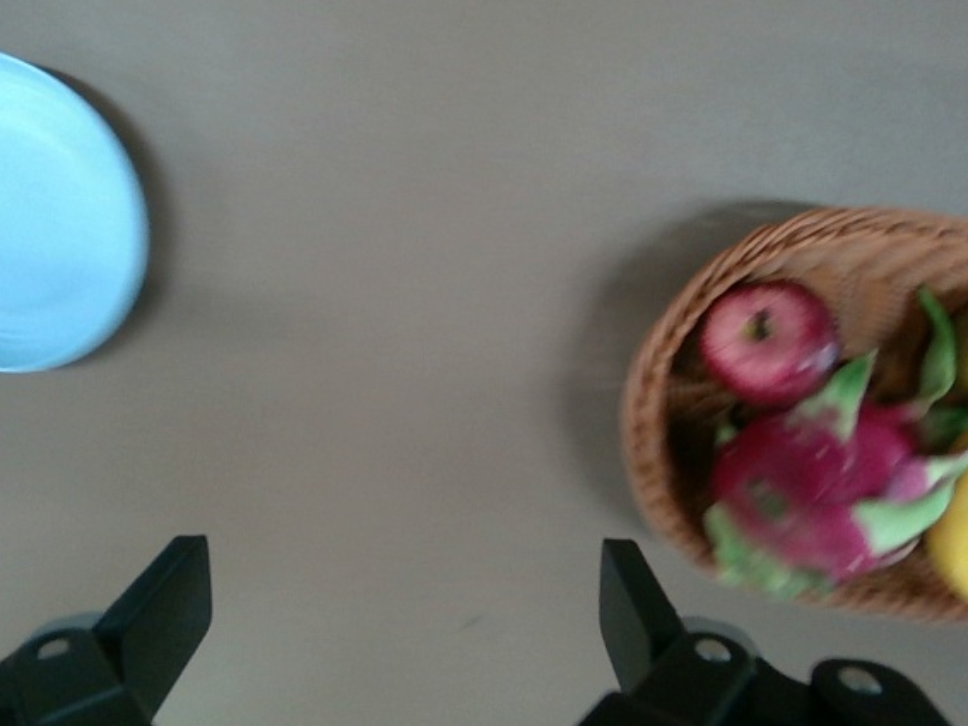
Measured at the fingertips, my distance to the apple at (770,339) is twenty-seven centimetres.
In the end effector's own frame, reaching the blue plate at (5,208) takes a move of twenty-seven centimetres to the left, eleven centimetres up and twenty-six centimetres forward.
